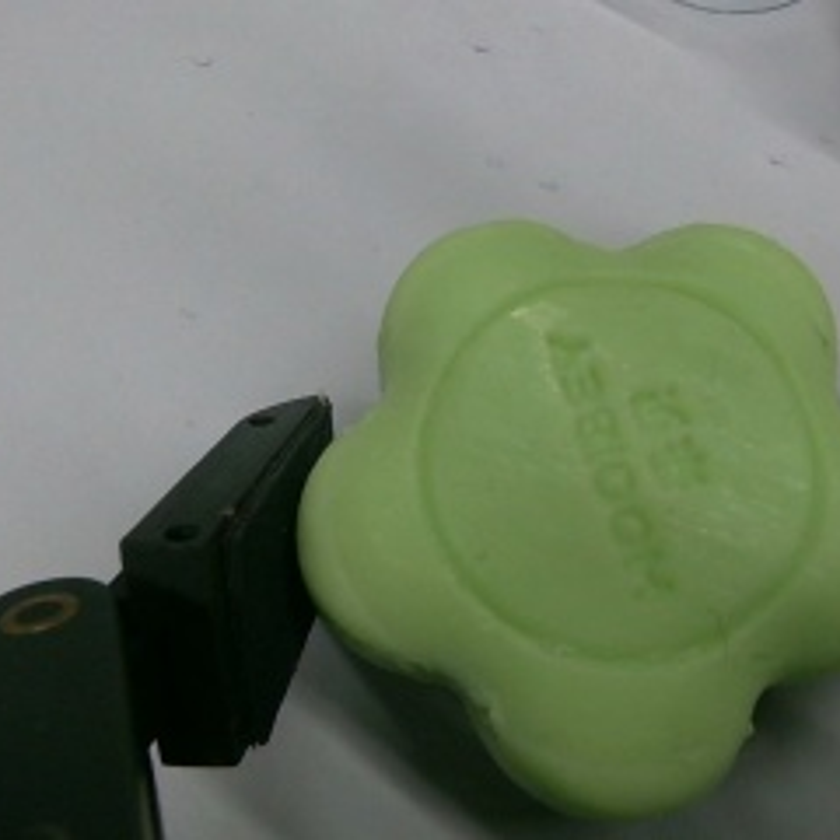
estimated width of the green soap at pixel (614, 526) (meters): 0.058
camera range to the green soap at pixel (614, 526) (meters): 0.071
